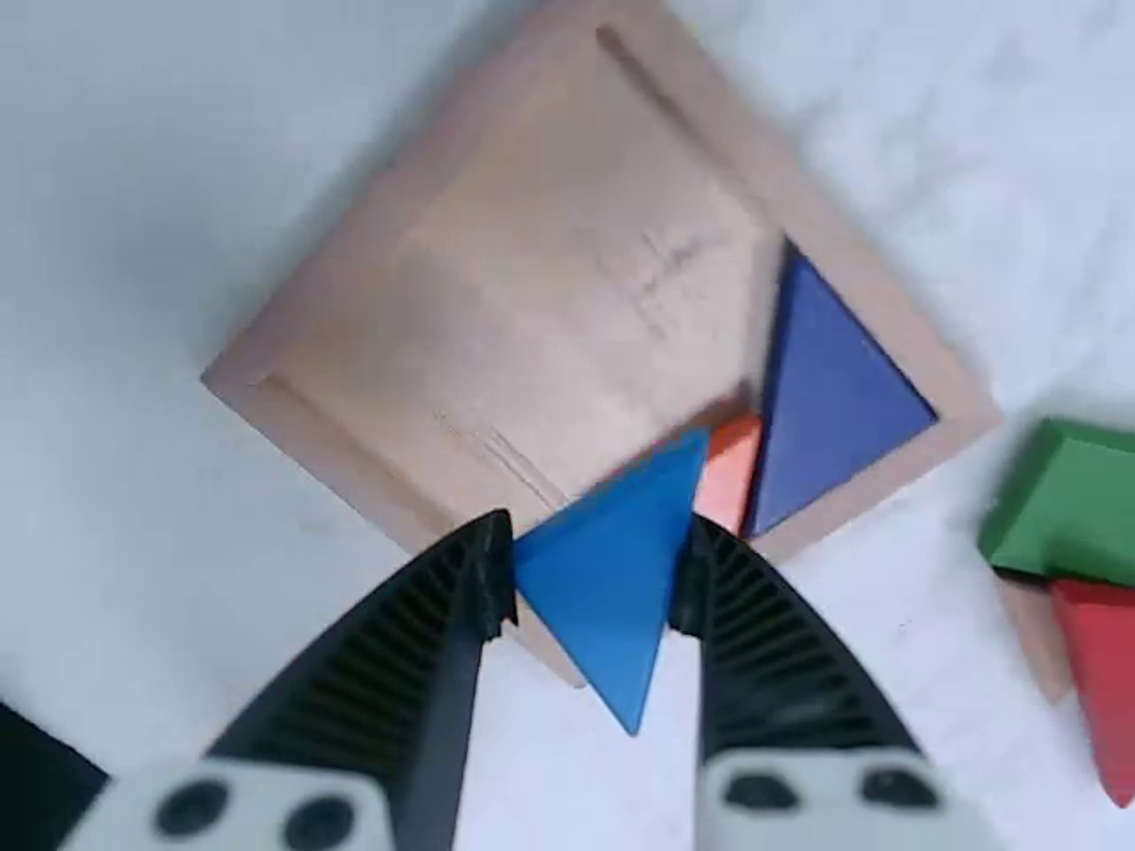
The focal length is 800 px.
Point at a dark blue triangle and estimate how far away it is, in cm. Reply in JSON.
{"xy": [834, 392], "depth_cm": 16.4}
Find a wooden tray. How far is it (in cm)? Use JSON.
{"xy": [516, 320], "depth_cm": 16.6}
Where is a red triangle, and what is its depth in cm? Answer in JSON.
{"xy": [1100, 658], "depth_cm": 18.2}
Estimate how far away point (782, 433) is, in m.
0.17
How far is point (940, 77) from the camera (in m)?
0.14
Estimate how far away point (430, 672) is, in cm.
9.4
